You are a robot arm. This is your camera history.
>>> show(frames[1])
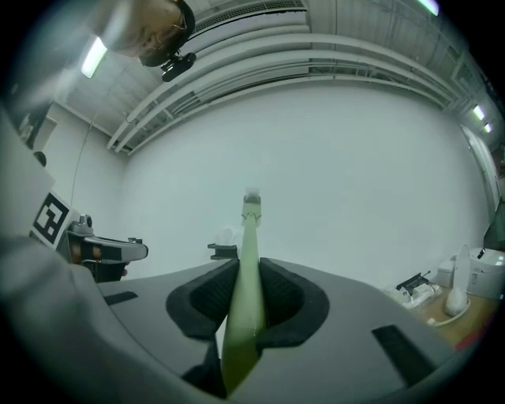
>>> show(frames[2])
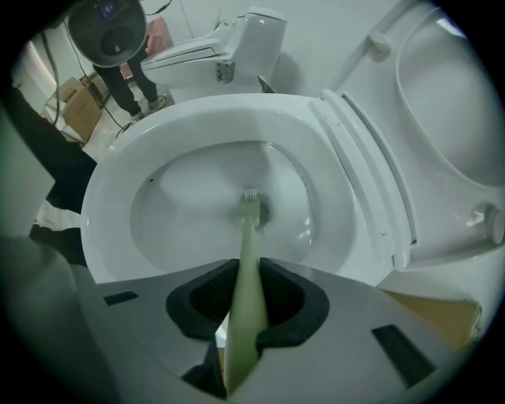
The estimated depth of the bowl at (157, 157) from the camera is 18.0 cm.
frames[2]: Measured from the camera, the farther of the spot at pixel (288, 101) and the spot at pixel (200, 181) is the spot at pixel (200, 181).
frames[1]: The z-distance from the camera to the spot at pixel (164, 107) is 97.5 cm.
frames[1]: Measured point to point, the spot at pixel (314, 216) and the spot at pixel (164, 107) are 183.9 cm apart.
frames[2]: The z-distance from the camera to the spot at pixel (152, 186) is 22.9 cm.
